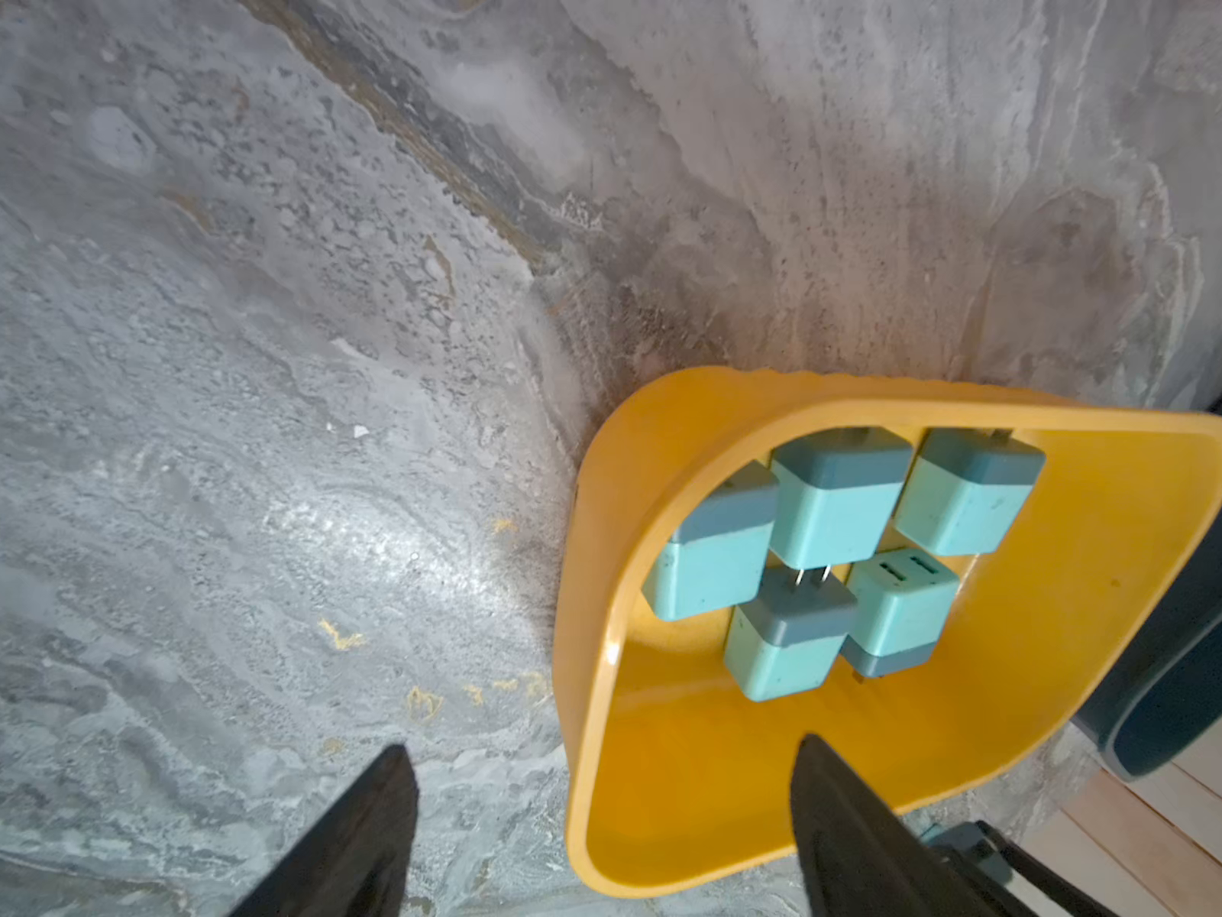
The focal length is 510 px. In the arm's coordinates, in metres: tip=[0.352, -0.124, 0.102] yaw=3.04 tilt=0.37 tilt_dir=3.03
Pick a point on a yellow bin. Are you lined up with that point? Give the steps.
Yellow bin: at (680, 753)
Where the gripper would land: (507, 515)
Offset right in the picture ≈ 0.053 m
Offset up in the picture ≈ -0.098 m
Picture right, in the arm's axes = (cos(yaw), sin(yaw)) = (cos(3.04), sin(3.04)) = (-0.995, 0.101)
Picture up, in the arm's axes = (-sin(yaw), cos(yaw)) = (-0.101, -0.995)
Move = offset right × picture right + offset up × picture up = 0.053 × (-0.995, 0.101) + (-0.098) × (-0.101, -0.995) = (-0.043, 0.103) m
Target = tip + move = (0.352, -0.124) + (-0.043, 0.103) = (0.309, -0.021) m
Length of the move = √((-0.043)² + 0.103²) = 0.112 m
Lined up (within 0.02 m)? 0.112 ≥ 0.02, so no
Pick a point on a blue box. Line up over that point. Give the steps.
Blue box: at (705, 575)
Where the gripper would land: (507, 515)
Offset right in the picture ≈ 0.055 m
Offset up in the picture ≈ -0.015 m
Picture right, in the arm's axes = (cos(yaw), sin(yaw)) = (cos(3.04), sin(3.04)) = (-0.995, 0.101)
Picture up, in the arm's axes = (-sin(yaw), cos(yaw)) = (-0.101, -0.995)
Move = offset right × picture right + offset up × picture up = 0.055 × (-0.995, 0.101) + (-0.015) × (-0.101, -0.995) = (-0.053, 0.020) m
Target = tip + move = (0.352, -0.124) + (-0.053, 0.020) = (0.299, -0.104) m
Length of the move = √((-0.053)² + 0.020²) = 0.057 m
Lined up already (within 0.02 m)? 0.057 ≥ 0.02, so no
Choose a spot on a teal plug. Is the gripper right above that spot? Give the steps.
Teal plug: at (787, 628)
Where the gripper would land: (507, 515)
Offset right in the picture ≈ 0.094 m
Offset up in the picture ≈ -0.050 m
Picture right, in the arm's axes = (cos(yaw), sin(yaw)) = (cos(3.04), sin(3.04)) = (-0.995, 0.101)
Picture up, in the arm's axes = (-sin(yaw), cos(yaw)) = (-0.101, -0.995)
Move = offset right × picture right + offset up × picture up = 0.094 × (-0.995, 0.101) + (-0.050) × (-0.101, -0.995) = (-0.088, 0.059) m
Target = tip + move = (0.352, -0.124) + (-0.088, 0.059) = (0.264, -0.065) m
Length of the move = √((-0.088)² + 0.059²) = 0.106 m
Lined up (within 0.02 m)? 0.106 ≥ 0.02, so no
